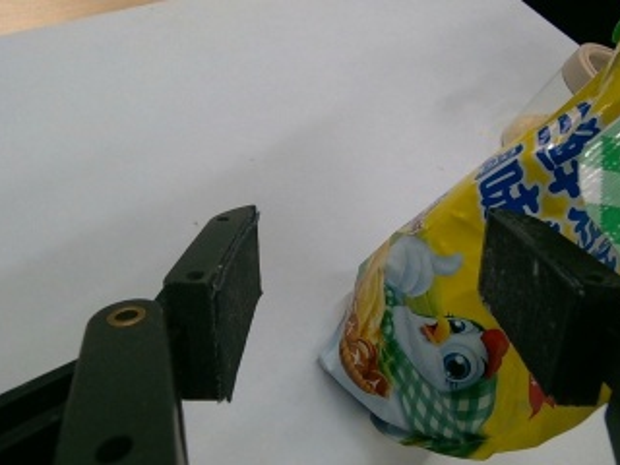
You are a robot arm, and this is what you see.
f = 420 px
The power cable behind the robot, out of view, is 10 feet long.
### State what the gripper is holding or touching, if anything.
Nothing clearly held

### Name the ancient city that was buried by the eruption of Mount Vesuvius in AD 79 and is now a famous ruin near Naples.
The city was Pompeii.

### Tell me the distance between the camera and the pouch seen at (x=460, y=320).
15 cm

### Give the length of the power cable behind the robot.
The power cable is 10 feet long.

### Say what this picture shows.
A black two-fingered gripper is over a white surface next to a yellow bag with a cartoon chicken on it.

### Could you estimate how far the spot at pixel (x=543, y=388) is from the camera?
8 cm

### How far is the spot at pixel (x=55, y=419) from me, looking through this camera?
6 cm

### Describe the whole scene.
Two black gripper fingers reach in from the sides of the view above a plain white surface. On the right is a shiny yellow bag printed with a cartoon chicken in a green checked scarf and blue-and-white lettering. Behind the bag is part of a clear container with a pale rim.

